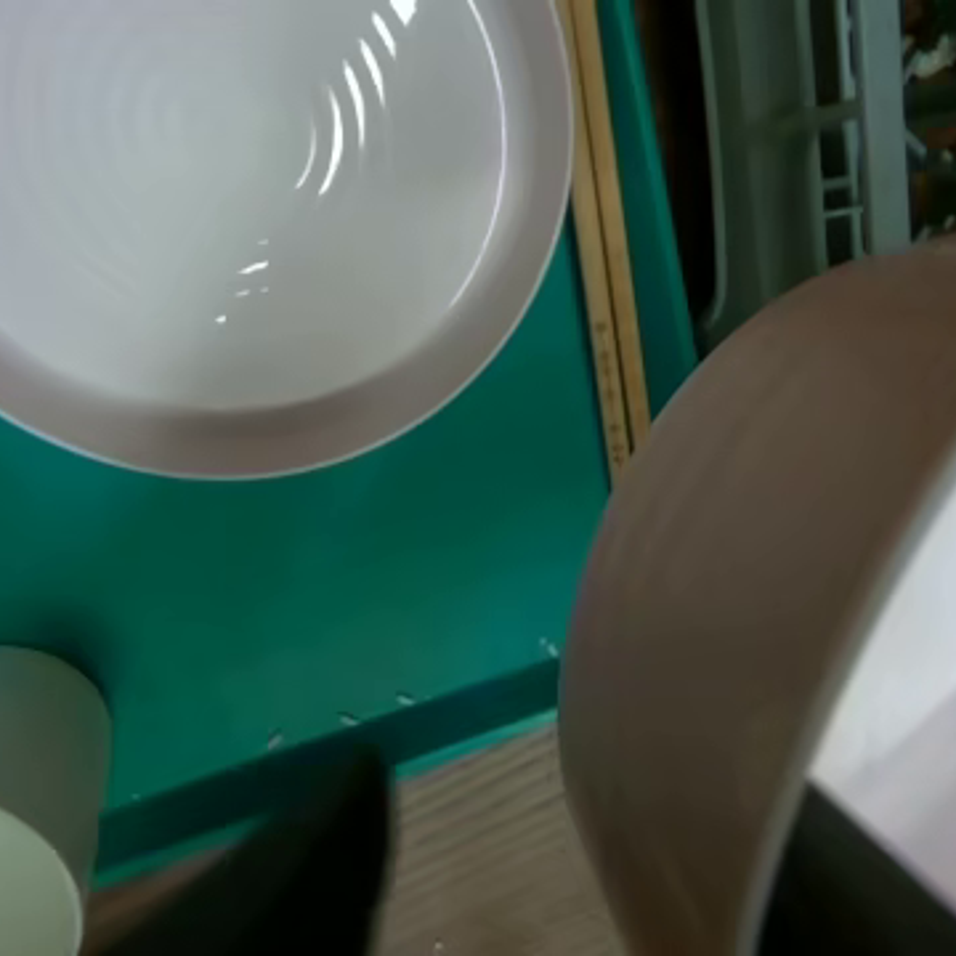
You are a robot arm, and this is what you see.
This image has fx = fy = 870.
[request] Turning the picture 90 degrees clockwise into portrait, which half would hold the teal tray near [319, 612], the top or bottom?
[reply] Top
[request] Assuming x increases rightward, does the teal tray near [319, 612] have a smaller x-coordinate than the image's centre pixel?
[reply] Yes
